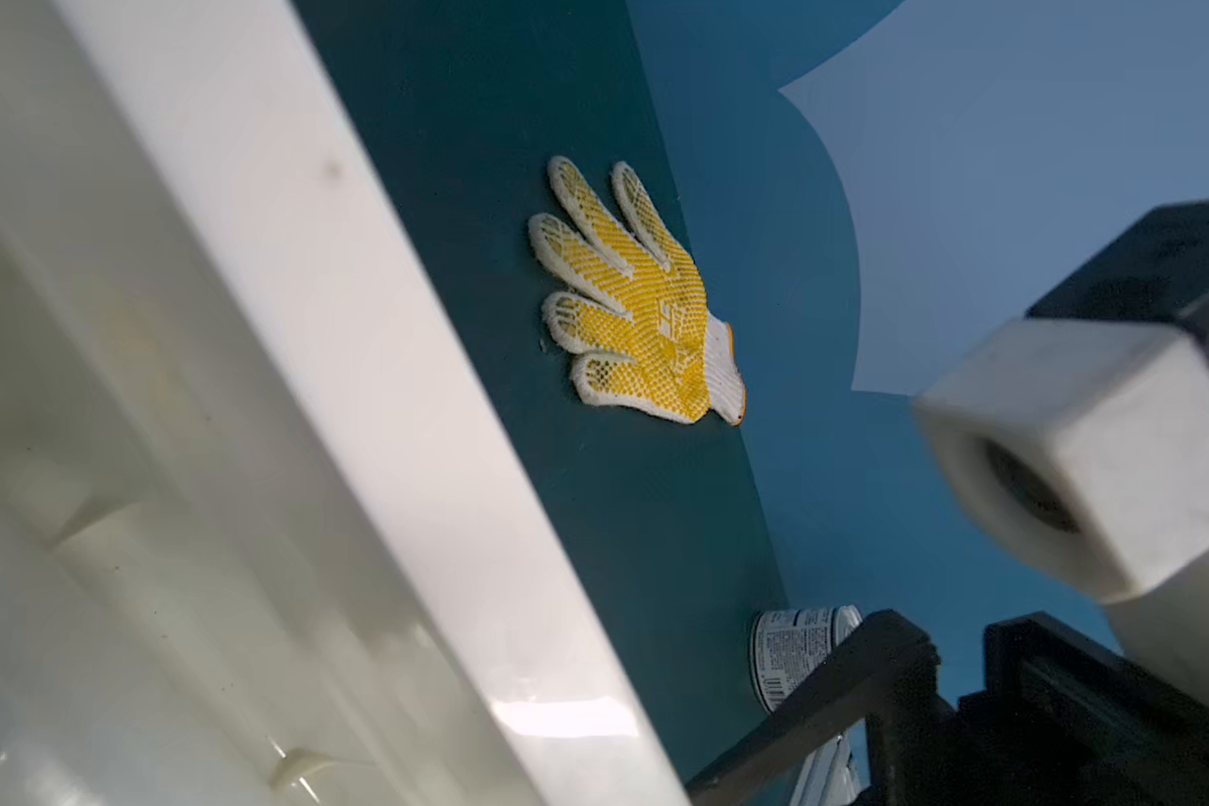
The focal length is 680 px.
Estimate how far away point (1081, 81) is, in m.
0.410
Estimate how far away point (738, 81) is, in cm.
48.5
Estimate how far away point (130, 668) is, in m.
0.147
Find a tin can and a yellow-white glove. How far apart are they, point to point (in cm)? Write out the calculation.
Tin can: at (794, 637), depth ≈ 46.2 cm
Yellow-white glove: at (639, 330), depth ≈ 39.4 cm
Gap in the image plane ≈ 21.5 cm
Depth gap = 46.2 − 39.4 = 6.8 cm
Distance = √(gap in the image plane² + depth gap²) = √(21.5² + 6.8²) = 22.5 cm
